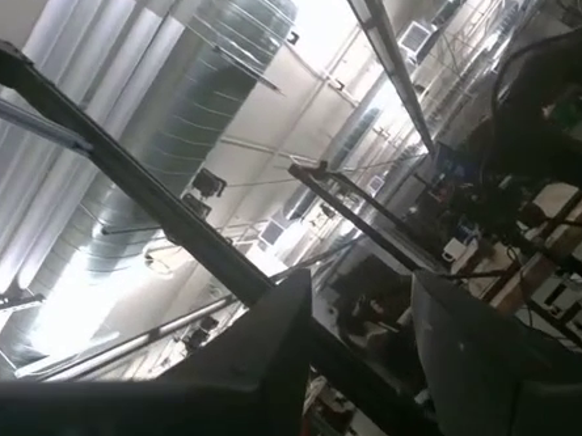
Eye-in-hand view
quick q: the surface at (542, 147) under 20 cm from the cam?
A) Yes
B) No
B
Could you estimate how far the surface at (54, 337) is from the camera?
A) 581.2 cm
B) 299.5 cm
B
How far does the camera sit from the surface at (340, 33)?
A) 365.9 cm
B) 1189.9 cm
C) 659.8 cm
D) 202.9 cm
A
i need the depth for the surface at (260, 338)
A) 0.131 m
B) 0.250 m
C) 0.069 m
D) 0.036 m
C
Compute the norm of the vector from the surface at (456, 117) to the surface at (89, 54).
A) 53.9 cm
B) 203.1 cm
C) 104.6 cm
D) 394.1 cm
D
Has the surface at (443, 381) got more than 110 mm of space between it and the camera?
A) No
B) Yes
A
